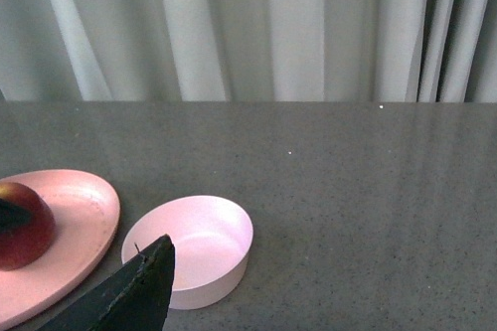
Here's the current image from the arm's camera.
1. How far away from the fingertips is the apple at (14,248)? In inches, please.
15.7 in
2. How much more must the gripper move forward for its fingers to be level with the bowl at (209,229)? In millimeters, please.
259 mm
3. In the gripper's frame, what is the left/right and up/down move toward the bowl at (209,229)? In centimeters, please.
left by 11.4 cm and down by 21.3 cm
